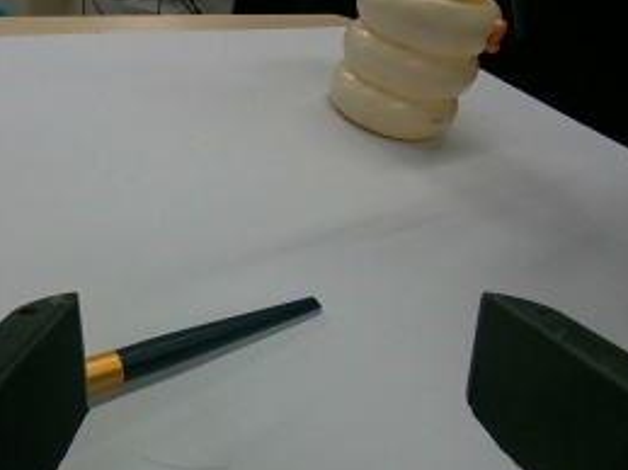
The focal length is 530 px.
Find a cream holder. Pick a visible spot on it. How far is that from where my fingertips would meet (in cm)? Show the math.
Where the fingertips would meet: at (282, 321), depth ≈ 11.4 cm
Cream holder: at (418, 37), depth ≈ 35.1 cm
Ahead = object depth - fingertip depth = 35.1 - 11.4 = 23.7 cm
Right of the fingertips ≈ 11.1 cm
Down from the fingertips ≈ -17.4 cm
Straight-line distance = √(ahead² + right² + down²) = √(23.7² + 11.1² + (-17.4)²) = 31.4 cm
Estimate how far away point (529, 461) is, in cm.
8.5
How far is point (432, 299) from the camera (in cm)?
28.0
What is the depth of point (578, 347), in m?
0.077
